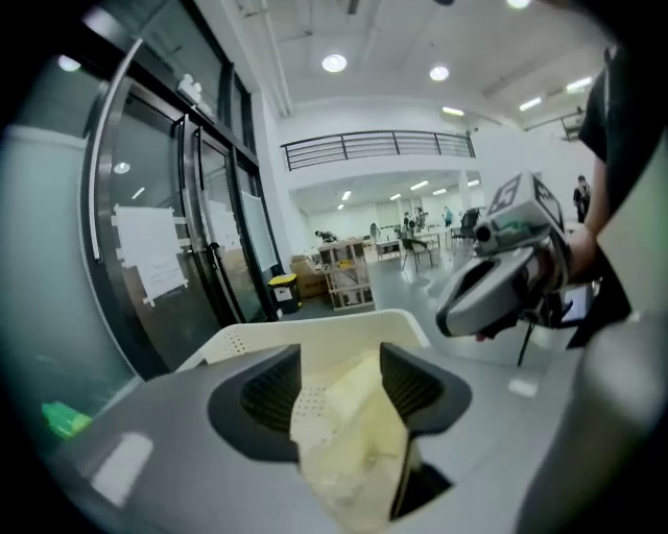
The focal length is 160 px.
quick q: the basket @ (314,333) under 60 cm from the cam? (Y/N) Y
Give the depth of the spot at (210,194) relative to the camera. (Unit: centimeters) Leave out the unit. 127.2
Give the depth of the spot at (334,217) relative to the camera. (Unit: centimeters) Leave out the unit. 508.0
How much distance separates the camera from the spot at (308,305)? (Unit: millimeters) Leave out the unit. 2447
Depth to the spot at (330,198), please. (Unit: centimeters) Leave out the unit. 476.9
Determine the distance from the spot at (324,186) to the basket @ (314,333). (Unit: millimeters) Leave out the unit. 4453
